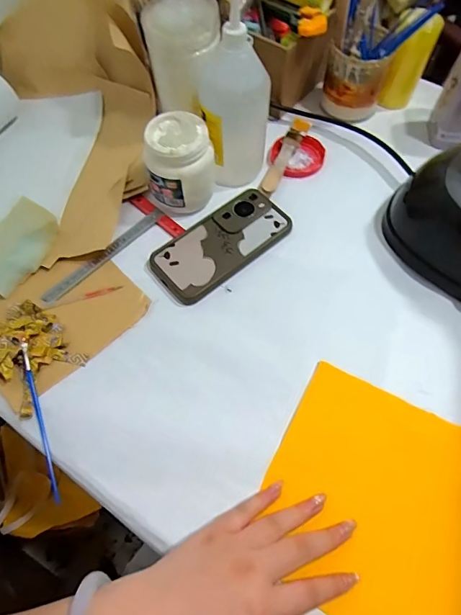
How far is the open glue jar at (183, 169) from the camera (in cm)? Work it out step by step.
Edge pixels: (178, 111), (178, 215)
Real span parallel to the image plane: about 11.9 cm
Span in pixels = 215 - 111 = 104 px
Focal length: about 420 px
Depth = focal length * real span / span in pixels = 420 * 11.9 / 104 = 48.1 cm
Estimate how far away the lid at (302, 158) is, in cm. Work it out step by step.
Edge pixels: (267, 156), (325, 156)
Real span parallel to the image plane: about 7.5 cm
Span in pixels = 325 - 267 = 58 px
Depth = focal length * real span / span in pixels = 420 * 7.5 / 58 = 54.3 cm
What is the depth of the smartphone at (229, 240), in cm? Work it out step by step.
Edge pixels: (163, 286), (274, 204)
Real span parallel to the image plane: about 15.9 cm
Span in pixels = sqrt((274 - 163)^2 + (286 - 204)^2) = 138 px
Depth = focal length * real span / span in pixels = 420 * 15.9 / 138 = 48.4 cm
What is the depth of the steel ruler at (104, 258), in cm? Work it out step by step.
Edge pixels: (43, 303), (160, 211)
Real span parallel to the image plane: about 17.0 cm
Span in pixels = sqrt((160 - 43)^2 + (303 - 211)^2) = 149 px
Depth = focal length * real span / span in pixels = 420 * 17.0 / 149 = 47.9 cm
